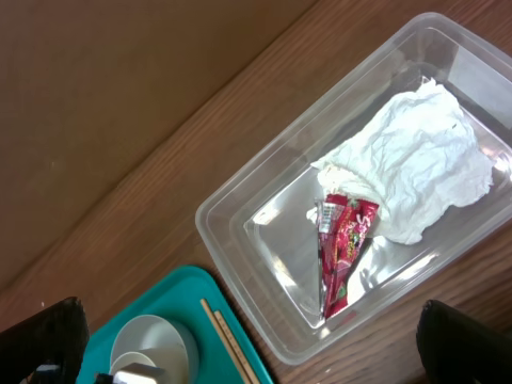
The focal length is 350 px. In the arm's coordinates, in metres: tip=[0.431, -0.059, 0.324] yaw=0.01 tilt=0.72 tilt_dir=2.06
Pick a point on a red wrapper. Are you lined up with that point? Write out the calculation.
Red wrapper: at (347, 214)
Going straight down, the gripper lands at: (361, 275)
Gap right in the image: about -0.006 m
Gap up in the image: about 0.063 m
Image right, in the arm's axes = (cos(yaw), sin(yaw)) = (cos(0.01), sin(0.01)) = (1.000, 0.010)
Image up, in the arm's axes = (-sin(yaw), cos(yaw)) = (-0.010, 1.000)
Move = gap right * image right + gap up * image up = -0.006 * (1.000, 0.010) + 0.063 * (-0.010, 1.000) = (-0.007, 0.063) m
Goal = tip + move = (0.431, -0.059) + (-0.007, 0.063) = (0.424, 0.004) m
Length of the move = sqrt((-0.007)^2 + 0.063^2) = 0.063 m
Lined up (within 0.02 m)? 0.063 >= 0.02, so no
